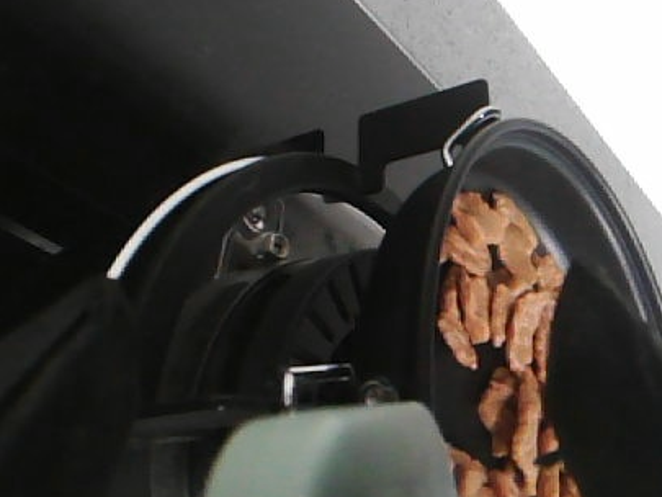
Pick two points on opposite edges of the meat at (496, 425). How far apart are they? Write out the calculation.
True span ≈ 2.2 cm
Edges: (496, 370), (496, 456)
Span in pixels = 456 - 370 = 86 px
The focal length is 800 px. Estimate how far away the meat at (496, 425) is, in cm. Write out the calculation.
Distance = focal length · true span / span in pixels = 800 · 2.2 / 86 = 20.5 cm
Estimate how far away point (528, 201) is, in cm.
25.3
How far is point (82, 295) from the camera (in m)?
0.100
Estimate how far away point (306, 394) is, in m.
0.159
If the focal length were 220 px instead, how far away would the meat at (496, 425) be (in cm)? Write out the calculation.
Distance = focal length · true span / span in pixels = 220 · 2.2 / 86 = 5.6 cm
